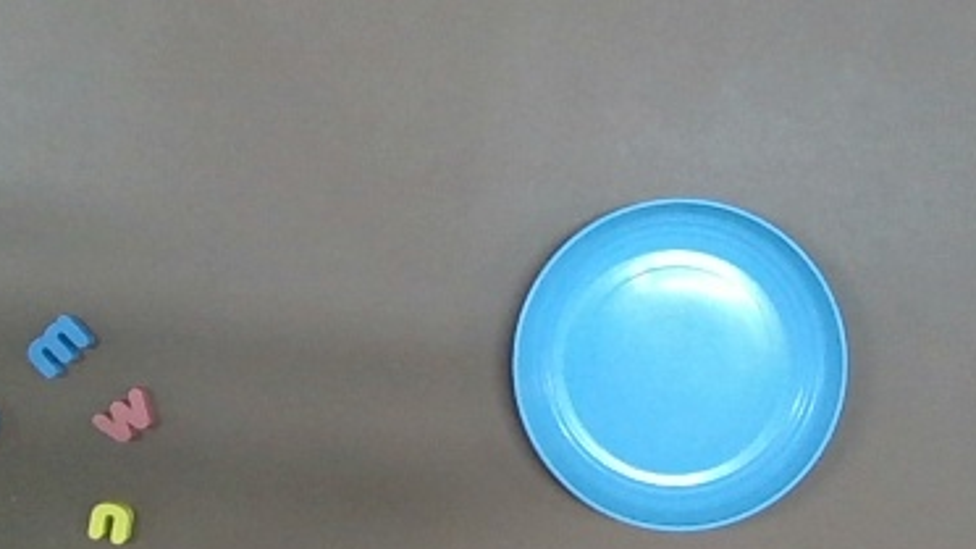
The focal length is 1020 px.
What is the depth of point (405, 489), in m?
0.630
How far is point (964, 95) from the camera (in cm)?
61.7
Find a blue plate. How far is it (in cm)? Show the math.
Location: (680, 342)
Edges: (515, 365), (848, 365)
Span in the image = 848 - 515 = 333 px
Actual span ~ 19.8 cm
Depth = focal length * actual span / span in the image = 1020 * 19.8 / 333 = 60.6 cm
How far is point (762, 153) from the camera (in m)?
0.619
